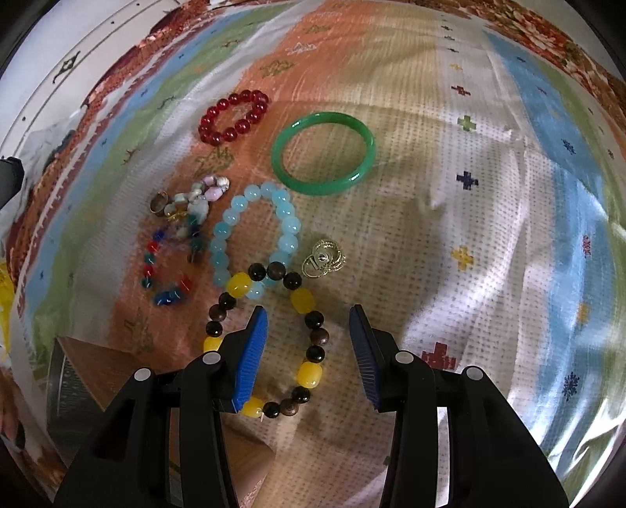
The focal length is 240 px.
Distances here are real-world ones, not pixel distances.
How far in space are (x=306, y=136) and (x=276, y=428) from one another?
19.5 centimetres

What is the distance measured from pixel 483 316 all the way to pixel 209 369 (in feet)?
0.446

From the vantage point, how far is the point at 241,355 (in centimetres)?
8.0

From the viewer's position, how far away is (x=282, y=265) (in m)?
0.133

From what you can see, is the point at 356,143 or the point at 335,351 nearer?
the point at 335,351

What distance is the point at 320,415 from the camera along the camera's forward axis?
4.18 inches

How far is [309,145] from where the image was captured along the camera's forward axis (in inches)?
6.34

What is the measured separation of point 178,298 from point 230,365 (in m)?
0.089

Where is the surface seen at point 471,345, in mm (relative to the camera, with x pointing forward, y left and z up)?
(103, -86, -48)

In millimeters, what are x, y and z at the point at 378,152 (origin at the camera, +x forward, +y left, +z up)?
(149, -45, 70)

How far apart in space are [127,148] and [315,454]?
1.164ft

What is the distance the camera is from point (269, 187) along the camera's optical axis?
15.1 centimetres

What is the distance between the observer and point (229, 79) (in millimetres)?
213

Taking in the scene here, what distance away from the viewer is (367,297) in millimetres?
123

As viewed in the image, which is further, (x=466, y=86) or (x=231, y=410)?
(x=466, y=86)

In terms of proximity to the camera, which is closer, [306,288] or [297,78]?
[306,288]

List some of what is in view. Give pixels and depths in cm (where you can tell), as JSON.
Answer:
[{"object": "striped cloth", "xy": [450, 203], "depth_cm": 12.9}, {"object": "red bead bracelet", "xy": [234, 116]}, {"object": "multicolored bead strand", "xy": [164, 273]}, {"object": "brown ring", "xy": [159, 203]}, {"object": "yellow-and-dark bead bracelet", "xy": [309, 340]}, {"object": "gold trinket", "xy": [325, 259], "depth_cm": 13.4}]

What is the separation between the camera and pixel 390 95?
0.161 metres
